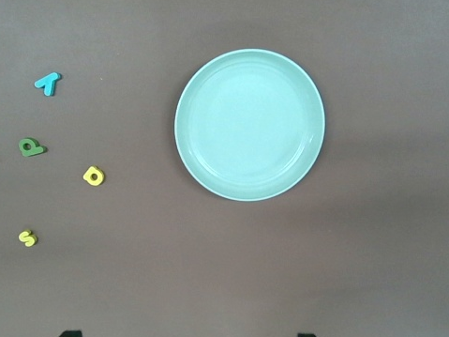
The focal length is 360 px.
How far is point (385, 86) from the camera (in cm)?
48.2
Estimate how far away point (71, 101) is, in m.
0.493
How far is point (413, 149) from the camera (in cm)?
51.0
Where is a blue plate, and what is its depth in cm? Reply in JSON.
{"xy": [250, 115], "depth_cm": 49.2}
